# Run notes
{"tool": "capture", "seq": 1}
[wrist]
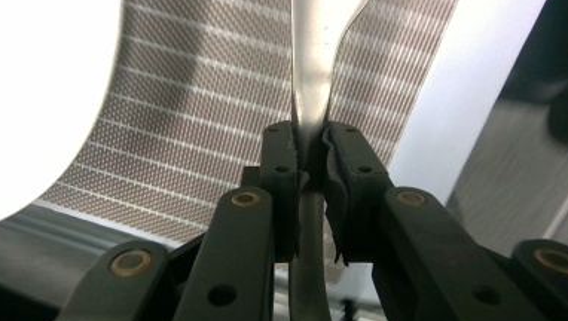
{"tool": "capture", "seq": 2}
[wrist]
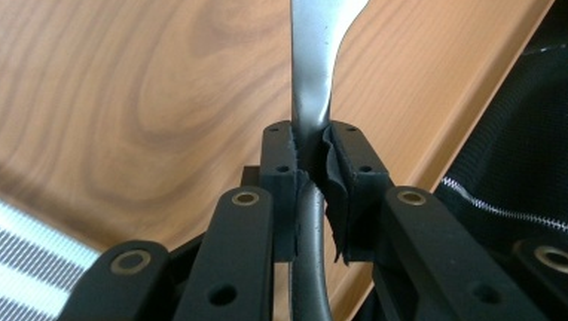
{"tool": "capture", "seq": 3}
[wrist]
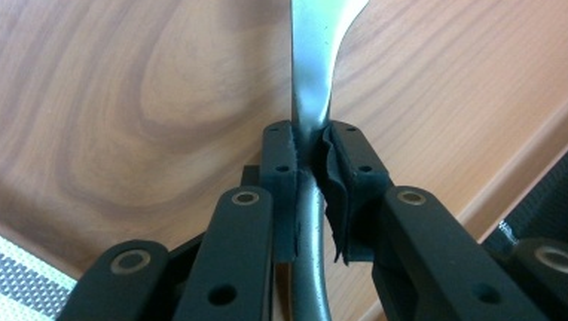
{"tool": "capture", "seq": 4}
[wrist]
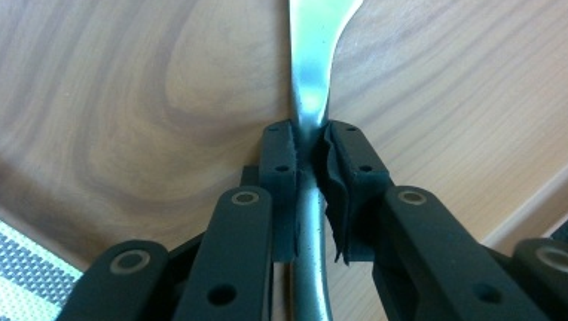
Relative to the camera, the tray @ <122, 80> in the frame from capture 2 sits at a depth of 13.4 cm.
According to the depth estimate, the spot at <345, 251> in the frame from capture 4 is 8.2 cm from the camera.
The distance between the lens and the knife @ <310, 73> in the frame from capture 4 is 9.5 cm.
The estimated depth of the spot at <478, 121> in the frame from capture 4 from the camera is 12.8 cm.
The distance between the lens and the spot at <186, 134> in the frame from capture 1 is 14.7 cm.
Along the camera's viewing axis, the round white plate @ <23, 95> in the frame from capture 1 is 12.9 cm out.
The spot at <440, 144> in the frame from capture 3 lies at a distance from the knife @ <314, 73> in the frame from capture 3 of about 8.5 cm.
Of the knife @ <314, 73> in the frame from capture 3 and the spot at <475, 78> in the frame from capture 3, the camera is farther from the spot at <475, 78> in the frame from capture 3.
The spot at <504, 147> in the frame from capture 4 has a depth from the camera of 13.6 cm.
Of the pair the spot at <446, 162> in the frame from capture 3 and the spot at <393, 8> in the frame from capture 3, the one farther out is the spot at <446, 162> in the frame from capture 3.
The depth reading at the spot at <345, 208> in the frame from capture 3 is 7.9 cm.
